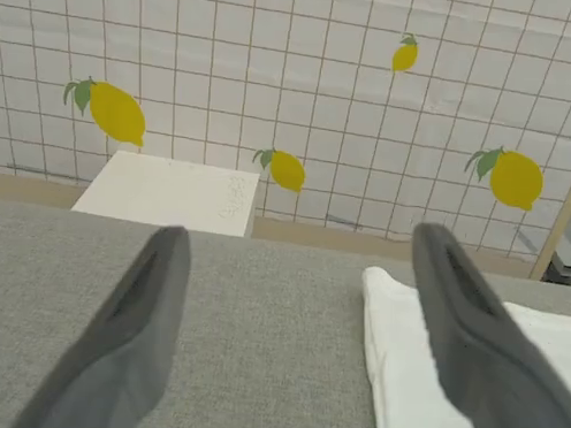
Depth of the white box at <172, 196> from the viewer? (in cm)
Roughly 78.4 centimetres.

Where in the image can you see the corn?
Not visible.

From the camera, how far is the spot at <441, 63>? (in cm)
Roughly 76.0 centimetres.

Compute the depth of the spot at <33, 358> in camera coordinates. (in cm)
Roughly 24.2 centimetres.

